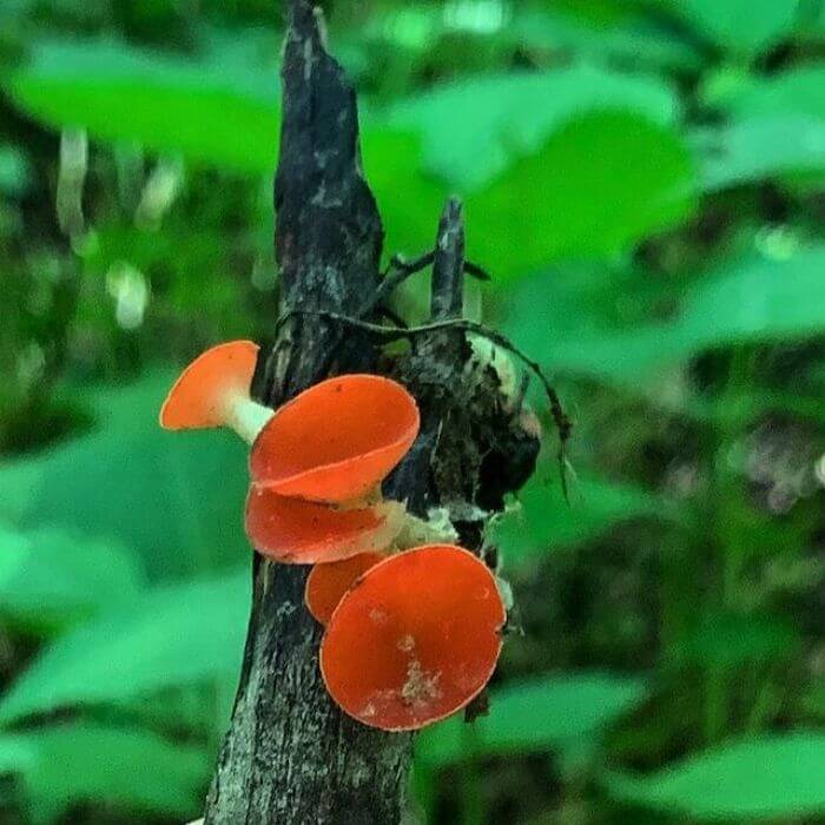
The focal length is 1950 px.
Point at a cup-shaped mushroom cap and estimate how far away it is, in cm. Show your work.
Position in the image: (413, 639)
Edge pixels: (344, 710), (483, 563)
Size in pixels = sqrt((483 - 344)^2 + (710 - 563)^2) = 202 px
True size ≈ 2.5 cm
Distance from the camera = focal length * true size / size in pixels = 1950 * 2.5 / 202 = 24.1 cm
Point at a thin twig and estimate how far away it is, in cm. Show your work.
Position in the image: (474, 330)
Edge pixels: (290, 311), (571, 422)
Size in pixels = sqrt((571 - 290)^2 + (422 - 311)^2) = 302 px
True size ≈ 4.4 cm
Distance from the camera = focal length * true size / size in pixels = 1950 * 4.4 / 302 = 28.4 cm
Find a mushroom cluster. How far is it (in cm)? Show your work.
Position in the image: (351, 539)
Edge pixels: (231, 344), (457, 708)
Size in pixels = sqrt((457 - 231)^2 + (708 - 344)^2) = 428 px
True size ≈ 5.5 cm
Distance from the camera = focal length * true size / size in pixels = 1950 * 5.5 / 428 = 25.1 cm
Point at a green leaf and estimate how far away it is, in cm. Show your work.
Position in the image: (517, 116)
Edge pixels: (390, 125), (664, 85)
Size in pixels = sqrt((664 - 390)^2 + (125 - 85)^2) = 277 px
True size ≈ 7.7 cm
Distance from the camera = focal length * true size / size in pixels = 1950 * 7.7 / 277 = 54.2 cm
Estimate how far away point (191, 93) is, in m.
0.484
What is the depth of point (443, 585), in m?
0.245
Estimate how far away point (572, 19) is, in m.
0.713
